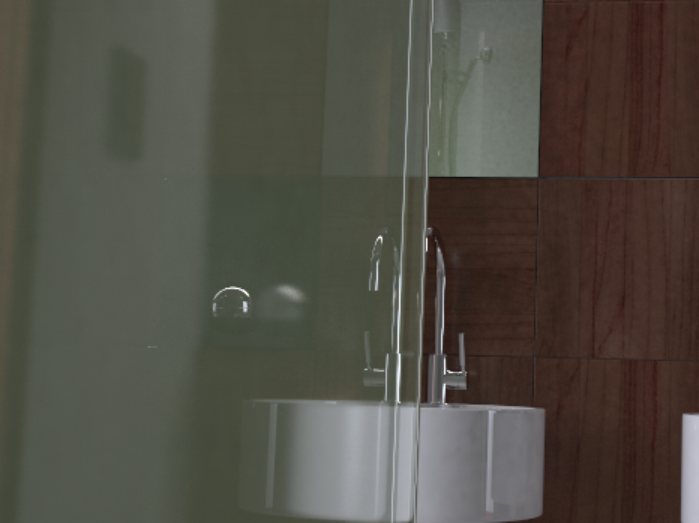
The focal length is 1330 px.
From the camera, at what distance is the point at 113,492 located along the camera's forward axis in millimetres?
423

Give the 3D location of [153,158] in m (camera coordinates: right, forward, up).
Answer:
(-0.06, 0.45, 0.03)

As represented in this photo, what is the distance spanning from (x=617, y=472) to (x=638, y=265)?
359mm

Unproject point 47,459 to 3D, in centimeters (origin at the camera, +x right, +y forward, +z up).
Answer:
(-8, 38, -5)

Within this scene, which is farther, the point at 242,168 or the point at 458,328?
the point at 458,328

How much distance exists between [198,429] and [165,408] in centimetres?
3

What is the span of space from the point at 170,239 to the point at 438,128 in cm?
196

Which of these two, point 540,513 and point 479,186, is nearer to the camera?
point 540,513

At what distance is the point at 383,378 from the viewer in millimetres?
757

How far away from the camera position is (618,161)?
2.30 metres

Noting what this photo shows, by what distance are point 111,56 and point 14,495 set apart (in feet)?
0.44

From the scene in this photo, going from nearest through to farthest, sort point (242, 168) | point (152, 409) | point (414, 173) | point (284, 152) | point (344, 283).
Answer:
point (152, 409) < point (242, 168) < point (284, 152) < point (344, 283) < point (414, 173)

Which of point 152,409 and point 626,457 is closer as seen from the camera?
point 152,409

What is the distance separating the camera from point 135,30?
43 cm

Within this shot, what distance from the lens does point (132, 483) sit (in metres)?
0.44

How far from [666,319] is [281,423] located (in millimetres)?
1774

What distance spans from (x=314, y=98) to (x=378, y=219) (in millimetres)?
136

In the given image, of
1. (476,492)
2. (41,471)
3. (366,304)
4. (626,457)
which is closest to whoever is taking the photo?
(41,471)

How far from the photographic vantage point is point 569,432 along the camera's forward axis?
2.29m

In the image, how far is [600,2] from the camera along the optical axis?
2.34m

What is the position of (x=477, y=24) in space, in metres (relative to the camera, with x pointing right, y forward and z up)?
(0.23, 2.39, 0.43)

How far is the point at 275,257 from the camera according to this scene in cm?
57

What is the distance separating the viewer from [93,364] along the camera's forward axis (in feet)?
1.34
